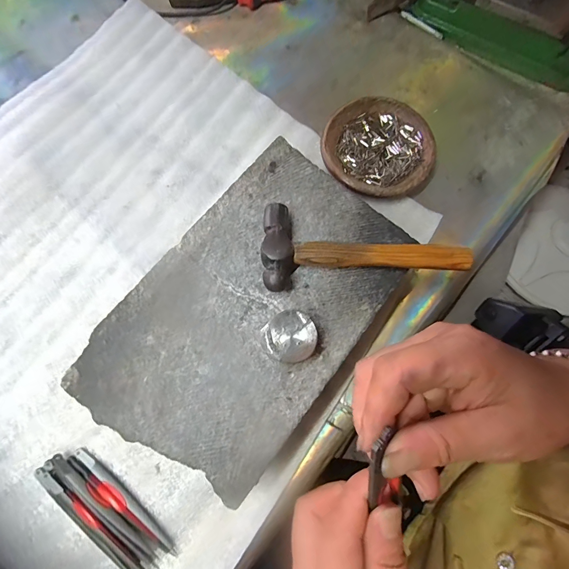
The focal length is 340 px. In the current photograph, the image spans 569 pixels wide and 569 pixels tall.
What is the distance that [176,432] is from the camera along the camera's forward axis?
0.224 m

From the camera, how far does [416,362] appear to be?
16.0cm

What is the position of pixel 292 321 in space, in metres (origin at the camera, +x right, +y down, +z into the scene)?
(0.005, 0.025, 0.225)

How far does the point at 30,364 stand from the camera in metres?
0.287

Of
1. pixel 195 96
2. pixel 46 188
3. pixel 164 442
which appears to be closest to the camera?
pixel 164 442

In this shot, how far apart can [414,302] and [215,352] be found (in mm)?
186

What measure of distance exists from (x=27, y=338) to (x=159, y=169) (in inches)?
7.68

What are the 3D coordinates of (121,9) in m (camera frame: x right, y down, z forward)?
(-0.193, -0.324, 0.401)

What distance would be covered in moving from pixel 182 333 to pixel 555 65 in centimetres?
50.4

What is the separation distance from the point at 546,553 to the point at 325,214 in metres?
0.290

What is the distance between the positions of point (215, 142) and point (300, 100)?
10.7cm

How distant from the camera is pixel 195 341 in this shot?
23.9 cm

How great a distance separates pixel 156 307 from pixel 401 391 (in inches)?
6.85

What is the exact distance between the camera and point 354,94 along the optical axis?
376 mm

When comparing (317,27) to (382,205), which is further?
(317,27)

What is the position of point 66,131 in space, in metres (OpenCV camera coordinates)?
(-0.224, -0.157, 0.349)

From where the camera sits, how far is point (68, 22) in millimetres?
403

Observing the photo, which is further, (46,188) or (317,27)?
(317,27)

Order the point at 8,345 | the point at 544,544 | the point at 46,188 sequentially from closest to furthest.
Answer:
the point at 544,544
the point at 8,345
the point at 46,188

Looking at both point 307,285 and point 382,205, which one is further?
point 382,205

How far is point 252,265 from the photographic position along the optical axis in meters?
0.256

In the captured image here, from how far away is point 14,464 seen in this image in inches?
10.50

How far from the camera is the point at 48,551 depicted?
252mm
